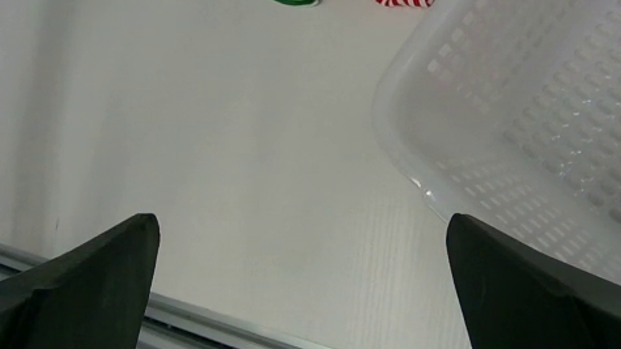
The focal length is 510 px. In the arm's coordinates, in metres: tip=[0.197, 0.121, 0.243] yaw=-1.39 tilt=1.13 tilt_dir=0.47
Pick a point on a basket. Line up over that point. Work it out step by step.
Basket: pixel (547, 107)
Going straight down, the gripper lands at: (485, 237)
Error right in the picture ≈ 0.045 m
Error up in the picture ≈ 0.081 m
Picture right, in the arm's axes = (cos(yaw), sin(yaw)) = (cos(-1.39), sin(-1.39)) = (0.180, -0.984)
Picture up, in the arm's axes = (-sin(yaw), cos(yaw)) = (0.984, 0.180)
Move = error right * picture right + error up * picture up = 0.045 * (0.180, -0.984) + 0.081 * (0.984, 0.180) = (0.088, -0.030) m
Goal = tip + move = (0.197, 0.121) + (0.088, -0.030) = (0.285, 0.091) m
Length of the move = sqrt(0.088^2 + (-0.030)^2) = 0.093 m
Lined up already (within 0.02 m)? 0.093 >= 0.02, so no
